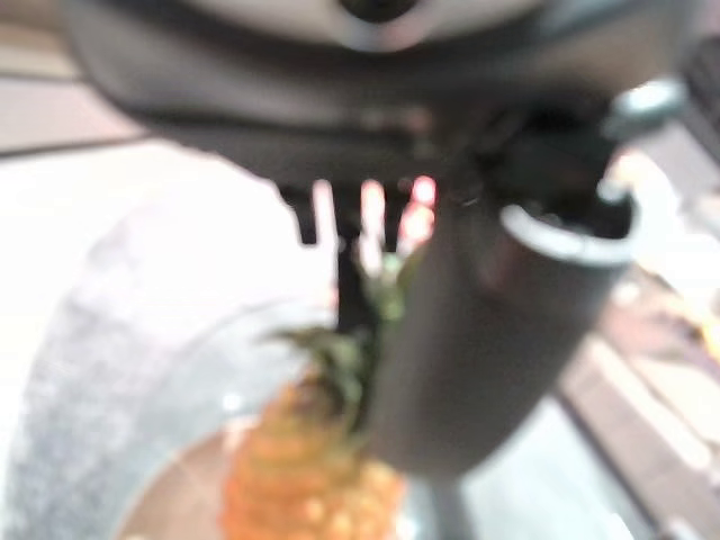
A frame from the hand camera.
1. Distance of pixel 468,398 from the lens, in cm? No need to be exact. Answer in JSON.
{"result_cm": 8}
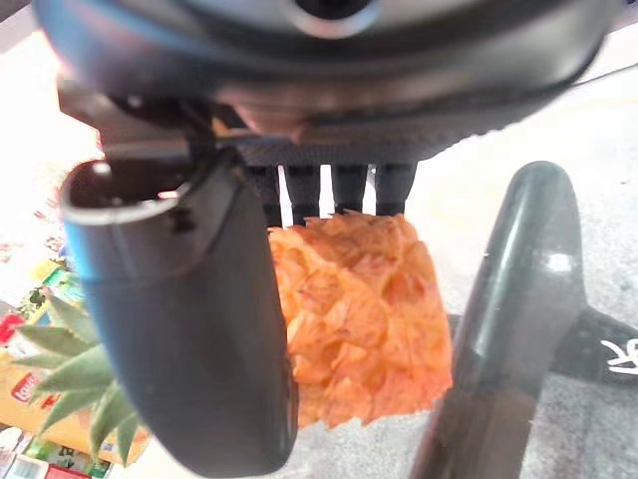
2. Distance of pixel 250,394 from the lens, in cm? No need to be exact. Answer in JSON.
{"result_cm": 6}
